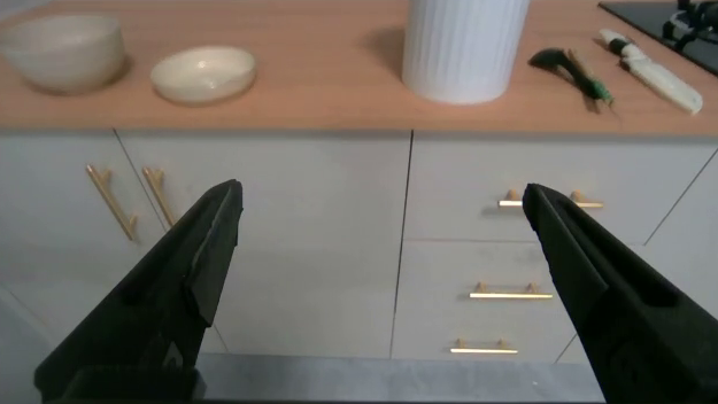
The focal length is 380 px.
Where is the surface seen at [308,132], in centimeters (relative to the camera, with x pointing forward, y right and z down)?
(49.4, -6.6, -9.1)

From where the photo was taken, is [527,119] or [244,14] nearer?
[527,119]

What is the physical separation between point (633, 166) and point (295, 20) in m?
0.58

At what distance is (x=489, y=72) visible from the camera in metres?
0.46

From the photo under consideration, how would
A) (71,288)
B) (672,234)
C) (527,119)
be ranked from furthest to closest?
1. (71,288)
2. (672,234)
3. (527,119)

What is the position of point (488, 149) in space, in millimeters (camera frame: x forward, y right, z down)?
(507, 174, -70)

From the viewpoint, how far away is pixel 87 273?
78.4 centimetres

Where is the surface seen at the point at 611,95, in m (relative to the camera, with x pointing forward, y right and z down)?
(0.477, 0.319, -0.135)

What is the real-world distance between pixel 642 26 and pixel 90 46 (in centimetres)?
88.9

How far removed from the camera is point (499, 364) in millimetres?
997

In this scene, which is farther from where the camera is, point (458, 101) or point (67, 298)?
point (67, 298)

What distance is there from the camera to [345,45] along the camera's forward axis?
58.6 centimetres

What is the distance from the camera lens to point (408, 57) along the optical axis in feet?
1.60

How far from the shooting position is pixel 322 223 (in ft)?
2.06

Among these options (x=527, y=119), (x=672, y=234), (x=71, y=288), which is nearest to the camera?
(x=527, y=119)

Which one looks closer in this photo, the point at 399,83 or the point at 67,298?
the point at 399,83

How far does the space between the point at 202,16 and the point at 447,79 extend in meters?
0.47

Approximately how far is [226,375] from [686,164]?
1.05 m

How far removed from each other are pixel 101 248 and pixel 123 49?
1.264 ft

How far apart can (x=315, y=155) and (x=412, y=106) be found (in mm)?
147

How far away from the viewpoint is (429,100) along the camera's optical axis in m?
0.49

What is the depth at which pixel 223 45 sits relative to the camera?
1.912 feet

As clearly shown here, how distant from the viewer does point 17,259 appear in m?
0.75
